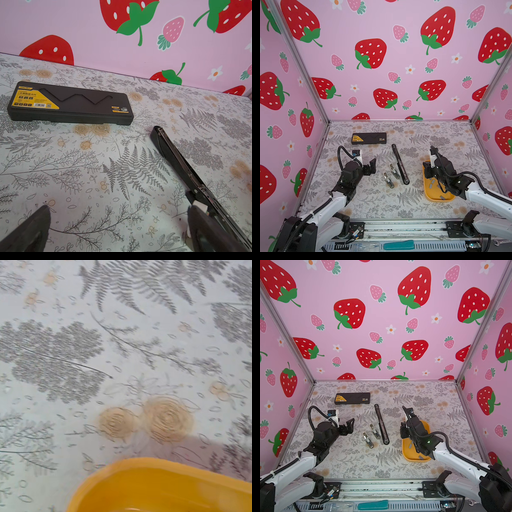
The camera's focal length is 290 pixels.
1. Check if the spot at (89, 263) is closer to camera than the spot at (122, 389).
No
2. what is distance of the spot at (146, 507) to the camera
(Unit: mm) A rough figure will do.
225 mm
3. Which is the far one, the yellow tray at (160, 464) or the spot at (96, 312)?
The spot at (96, 312)
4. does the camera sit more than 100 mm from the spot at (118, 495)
Yes
